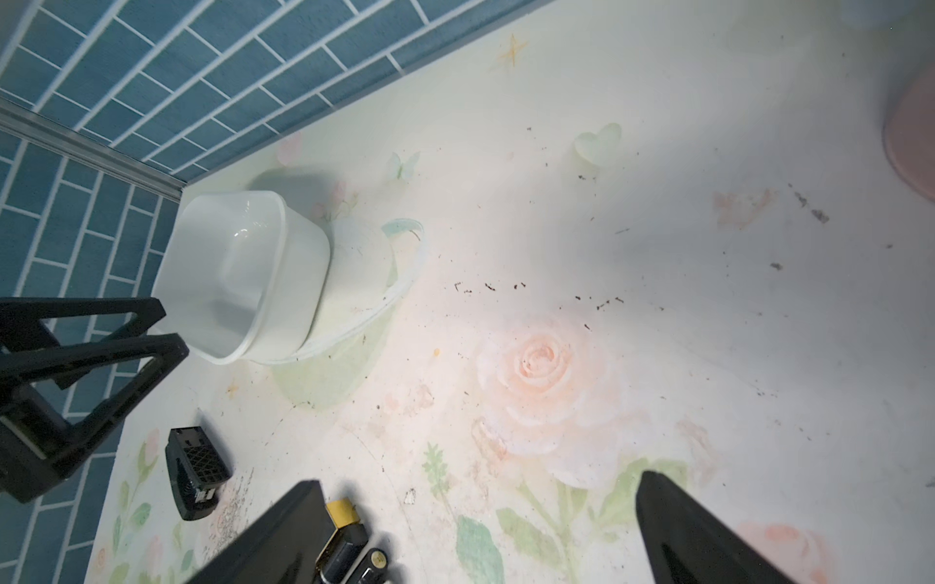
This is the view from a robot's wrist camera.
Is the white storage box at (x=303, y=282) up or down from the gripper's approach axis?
down
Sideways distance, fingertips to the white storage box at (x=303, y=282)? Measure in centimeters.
left: 17.6 centimeters
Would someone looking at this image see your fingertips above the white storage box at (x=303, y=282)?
no
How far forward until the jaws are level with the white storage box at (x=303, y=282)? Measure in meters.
0.247 meters
